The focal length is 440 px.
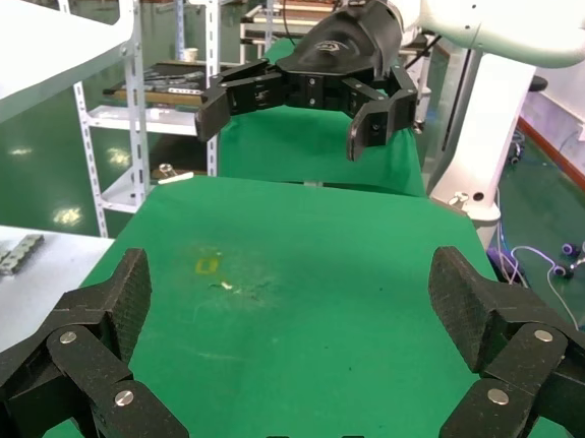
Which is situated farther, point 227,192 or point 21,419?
point 227,192

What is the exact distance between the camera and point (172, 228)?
721 mm

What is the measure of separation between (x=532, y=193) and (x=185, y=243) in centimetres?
286.6

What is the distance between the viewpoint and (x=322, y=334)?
0.560 metres

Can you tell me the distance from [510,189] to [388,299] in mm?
2717

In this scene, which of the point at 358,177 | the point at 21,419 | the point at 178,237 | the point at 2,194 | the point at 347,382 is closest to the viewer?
the point at 21,419

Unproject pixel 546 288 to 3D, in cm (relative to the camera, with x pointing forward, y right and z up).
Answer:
(217.4, 119.7, -32.9)

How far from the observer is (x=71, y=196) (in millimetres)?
2323

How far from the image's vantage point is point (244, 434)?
436 mm

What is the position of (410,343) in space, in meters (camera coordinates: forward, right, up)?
(0.565, 0.147, -0.158)

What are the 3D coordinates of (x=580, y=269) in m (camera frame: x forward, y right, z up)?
(2.329, 1.444, -0.259)

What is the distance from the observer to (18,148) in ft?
8.928

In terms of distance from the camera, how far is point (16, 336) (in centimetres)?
62.7

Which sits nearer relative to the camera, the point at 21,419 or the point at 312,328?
the point at 21,419

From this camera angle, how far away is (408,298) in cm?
63.9

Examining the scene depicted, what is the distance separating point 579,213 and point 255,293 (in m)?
2.829

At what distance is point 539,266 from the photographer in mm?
2313

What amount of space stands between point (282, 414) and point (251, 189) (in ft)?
1.577

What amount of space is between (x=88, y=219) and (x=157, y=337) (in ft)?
6.155

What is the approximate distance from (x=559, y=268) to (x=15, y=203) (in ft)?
9.112

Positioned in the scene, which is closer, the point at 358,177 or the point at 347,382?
the point at 347,382

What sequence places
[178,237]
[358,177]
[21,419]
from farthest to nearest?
[358,177] → [178,237] → [21,419]

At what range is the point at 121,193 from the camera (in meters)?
1.687
